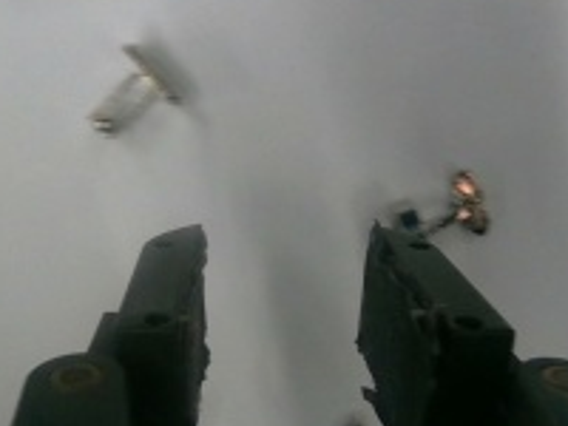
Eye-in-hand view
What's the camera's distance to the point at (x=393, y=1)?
15 centimeters
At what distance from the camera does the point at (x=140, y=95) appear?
15 centimeters
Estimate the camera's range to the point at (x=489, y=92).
16 centimeters
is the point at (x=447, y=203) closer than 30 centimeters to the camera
yes
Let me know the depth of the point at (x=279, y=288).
16 centimeters
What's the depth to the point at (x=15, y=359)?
15 centimeters
